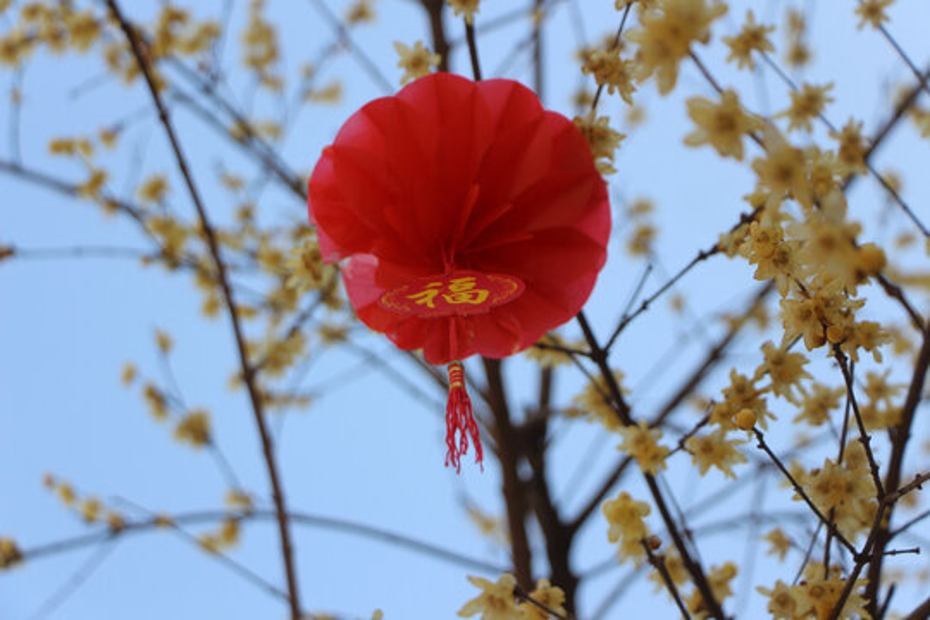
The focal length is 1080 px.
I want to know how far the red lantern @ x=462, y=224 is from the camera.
Along the camera's viewing axis, the red lantern @ x=462, y=224 is 411 millimetres out.

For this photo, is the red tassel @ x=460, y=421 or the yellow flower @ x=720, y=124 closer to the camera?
In the comparison between the red tassel @ x=460, y=421 and the yellow flower @ x=720, y=124, the closer to the camera is the yellow flower.

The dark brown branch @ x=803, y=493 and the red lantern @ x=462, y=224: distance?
The actual distance between the dark brown branch @ x=803, y=493 and the red lantern @ x=462, y=224 is close to 156 millimetres.

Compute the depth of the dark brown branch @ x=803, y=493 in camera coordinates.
The dark brown branch @ x=803, y=493 lies at roughly 372 millimetres from the camera.

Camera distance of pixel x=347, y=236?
Pixel x=347, y=236 sits 422 millimetres from the camera.

